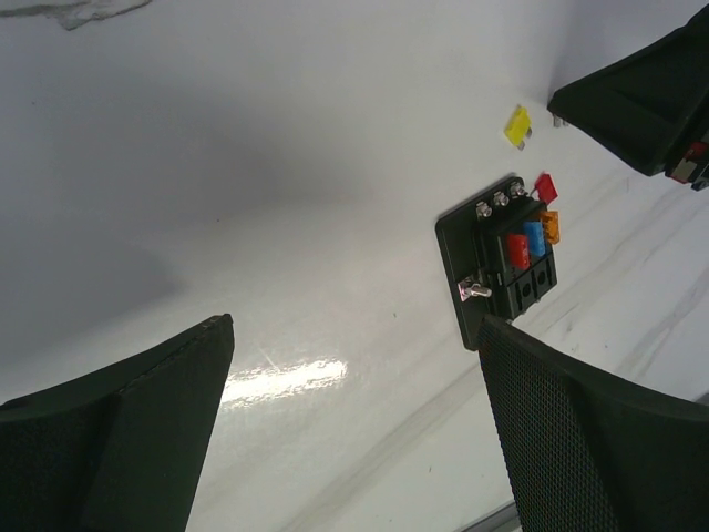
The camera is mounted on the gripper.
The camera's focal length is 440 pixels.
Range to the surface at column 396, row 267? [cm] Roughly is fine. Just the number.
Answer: 22
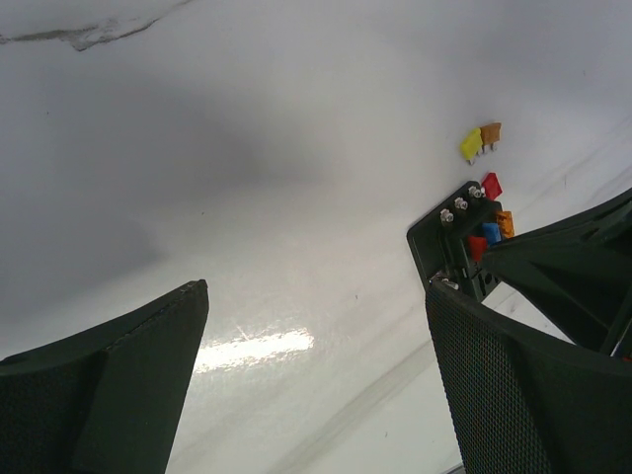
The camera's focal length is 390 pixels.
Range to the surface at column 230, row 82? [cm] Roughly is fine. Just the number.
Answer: 17
